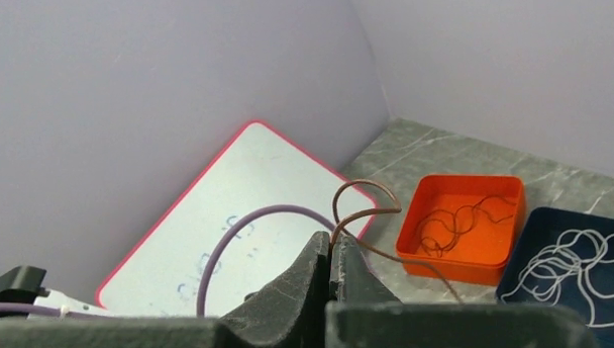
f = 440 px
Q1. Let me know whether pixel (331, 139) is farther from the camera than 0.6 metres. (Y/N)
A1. Y

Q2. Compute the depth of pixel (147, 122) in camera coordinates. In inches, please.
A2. 29.6 inches

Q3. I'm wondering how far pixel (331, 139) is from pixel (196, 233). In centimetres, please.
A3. 38.6 centimetres

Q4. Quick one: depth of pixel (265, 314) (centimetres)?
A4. 8.2 centimetres

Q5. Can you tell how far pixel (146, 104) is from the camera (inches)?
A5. 29.2 inches

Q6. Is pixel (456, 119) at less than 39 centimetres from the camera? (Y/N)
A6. N

